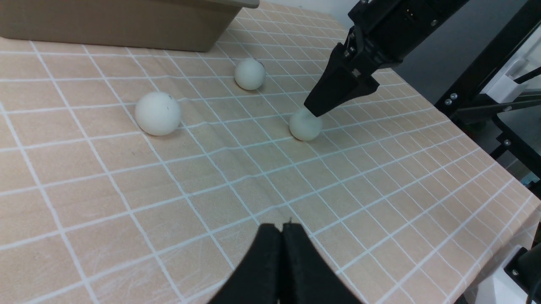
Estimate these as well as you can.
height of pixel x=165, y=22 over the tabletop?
4 cm
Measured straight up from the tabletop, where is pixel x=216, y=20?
6 cm
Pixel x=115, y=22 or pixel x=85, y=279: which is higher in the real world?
pixel x=115, y=22
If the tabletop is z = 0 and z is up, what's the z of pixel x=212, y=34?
3 cm
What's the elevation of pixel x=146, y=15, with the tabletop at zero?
5 cm
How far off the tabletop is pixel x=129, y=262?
0 cm
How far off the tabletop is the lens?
23 cm
